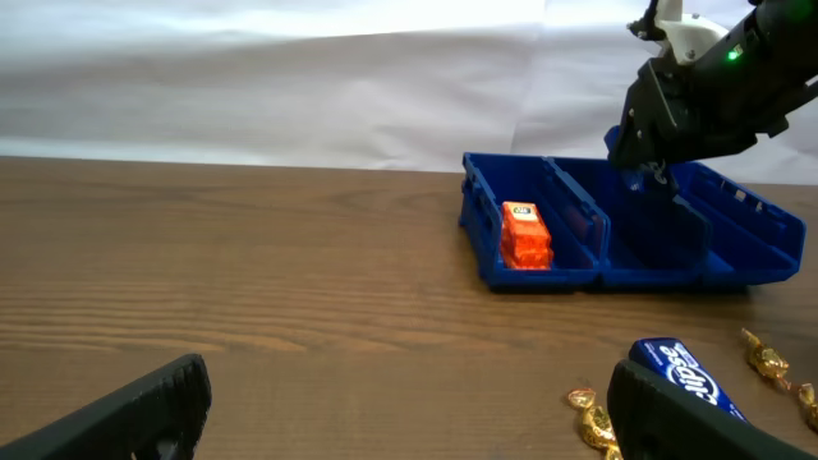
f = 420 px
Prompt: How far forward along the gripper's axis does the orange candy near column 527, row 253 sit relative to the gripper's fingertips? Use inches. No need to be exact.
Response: 11 in

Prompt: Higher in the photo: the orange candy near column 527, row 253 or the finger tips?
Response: the orange candy near column 527, row 253

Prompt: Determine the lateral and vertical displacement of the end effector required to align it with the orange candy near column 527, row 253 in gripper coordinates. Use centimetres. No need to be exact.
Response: 11 cm right, then 13 cm down

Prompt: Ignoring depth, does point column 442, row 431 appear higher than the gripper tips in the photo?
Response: no

